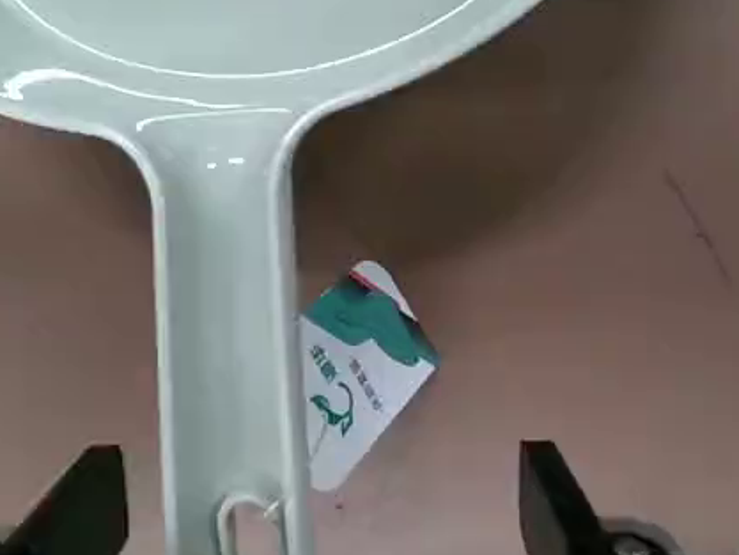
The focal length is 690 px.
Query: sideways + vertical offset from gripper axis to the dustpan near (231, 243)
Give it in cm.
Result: left 2.0 cm, then up 5.2 cm
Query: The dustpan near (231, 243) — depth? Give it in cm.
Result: around 14.8 cm
